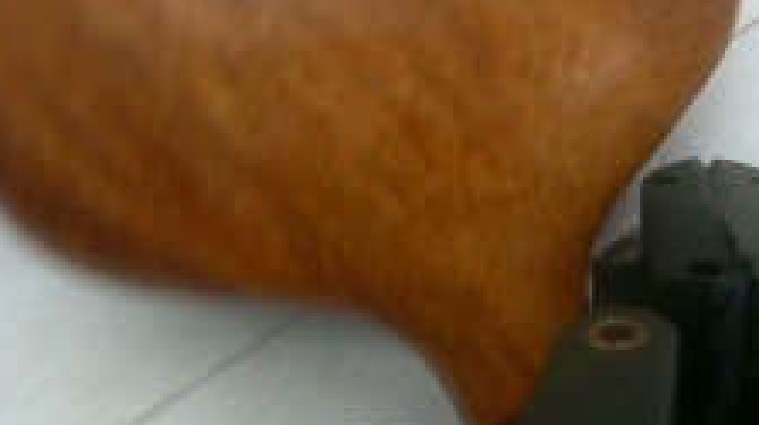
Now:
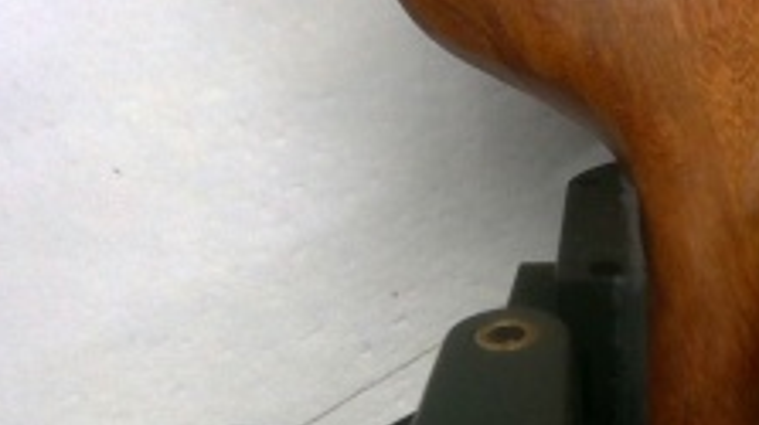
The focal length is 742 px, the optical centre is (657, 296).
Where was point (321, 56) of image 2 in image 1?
out of view
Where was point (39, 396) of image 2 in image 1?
out of view
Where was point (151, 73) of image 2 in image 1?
out of view
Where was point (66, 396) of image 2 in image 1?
out of view
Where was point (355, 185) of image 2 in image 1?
out of view
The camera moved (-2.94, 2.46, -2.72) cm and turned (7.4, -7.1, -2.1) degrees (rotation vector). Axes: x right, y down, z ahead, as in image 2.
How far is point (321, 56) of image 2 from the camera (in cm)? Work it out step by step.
Same point in image 1: out of view, so can't triangulate
Depth ≈ 13.3 cm
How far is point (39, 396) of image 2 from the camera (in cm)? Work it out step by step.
Same point in image 1: out of view, so can't triangulate
Depth ≈ 12.1 cm
